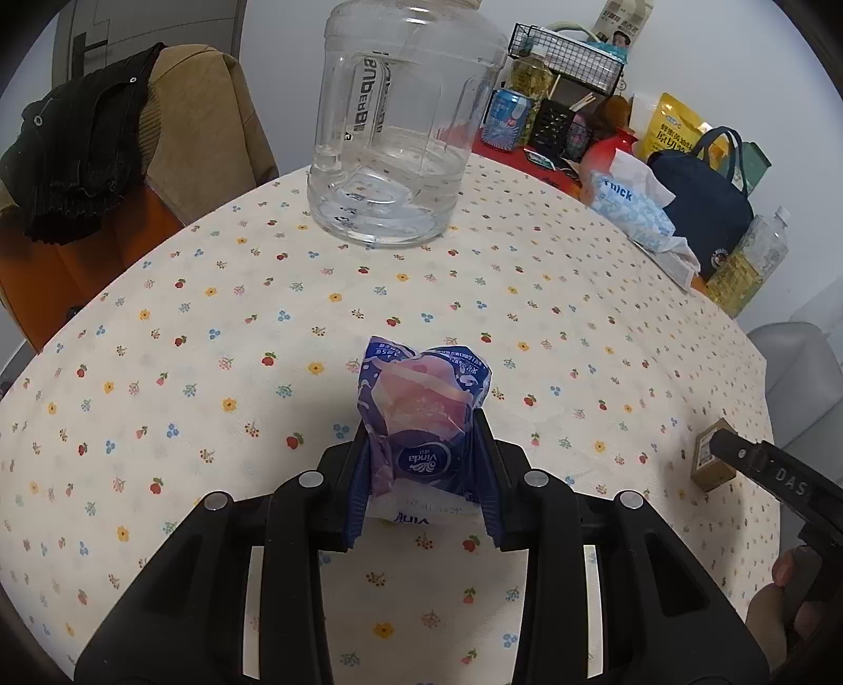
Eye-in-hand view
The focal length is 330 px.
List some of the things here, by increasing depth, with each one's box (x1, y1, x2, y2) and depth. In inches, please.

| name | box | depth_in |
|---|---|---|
| blue tissue pack | [358, 337, 491, 520] | 4.4 |
| clear plastic water jug | [308, 0, 506, 246] | 5.7 |
| blue tissue pack | [591, 171, 675, 252] | 14.0 |
| blue drink can | [482, 89, 533, 151] | 17.0 |
| cooking oil bottle | [509, 45, 556, 146] | 17.6 |
| black mesh pen holder | [528, 99, 575, 164] | 21.4 |

